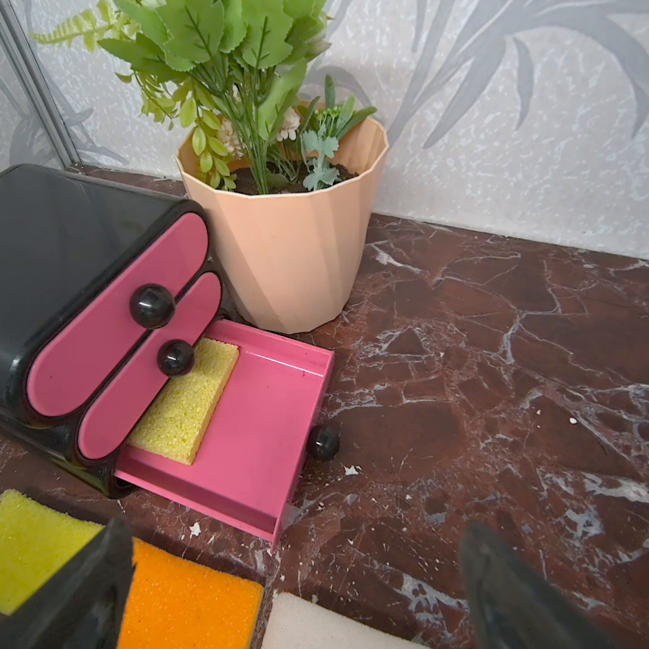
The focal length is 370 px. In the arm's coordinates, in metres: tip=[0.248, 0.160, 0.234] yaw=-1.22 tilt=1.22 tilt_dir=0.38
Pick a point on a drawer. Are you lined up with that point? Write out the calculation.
Drawer: pixel (262, 428)
Going straight down, the gripper lands at: (317, 633)
Error right in the picture ~ -0.048 m
Error up in the picture ~ 0.146 m
Picture right, in the arm's axes = (cos(yaw), sin(yaw)) = (cos(-1.22), sin(-1.22)) = (0.344, -0.939)
Picture up, in the arm's axes = (-sin(yaw), cos(yaw)) = (0.939, 0.344)
Move = error right * picture right + error up * picture up = -0.048 * (0.344, -0.939) + 0.146 * (0.939, 0.344) = (0.121, 0.095) m
Target = tip + move = (0.248, 0.160) + (0.121, 0.095) = (0.369, 0.255) m
Distance to move = sqrt(0.121**2 + 0.095**2) = 0.154 m
Lined up (within 0.02 m)? 0.154 >= 0.02, so no
